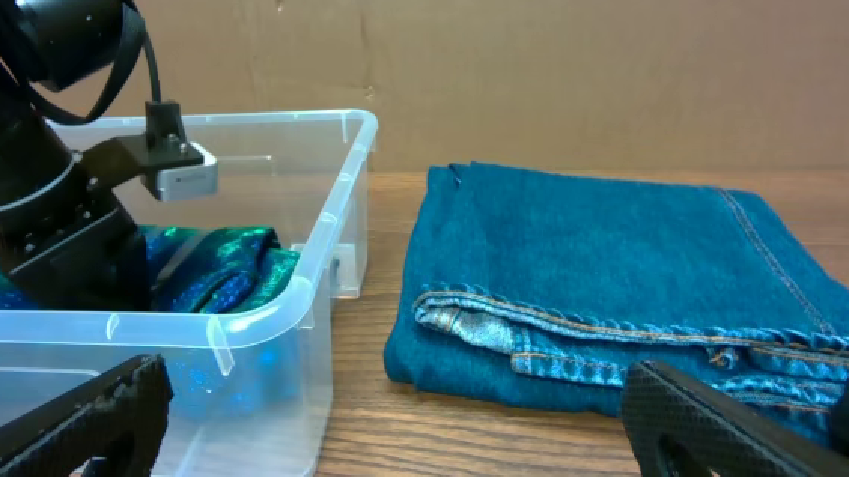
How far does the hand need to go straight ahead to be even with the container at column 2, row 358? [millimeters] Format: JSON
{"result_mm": 85}

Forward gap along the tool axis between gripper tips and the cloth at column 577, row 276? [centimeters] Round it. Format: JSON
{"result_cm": 22}

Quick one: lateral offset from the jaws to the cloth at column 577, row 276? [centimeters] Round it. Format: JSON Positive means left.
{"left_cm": -13}

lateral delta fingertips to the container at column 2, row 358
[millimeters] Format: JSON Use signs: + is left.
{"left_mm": 165}

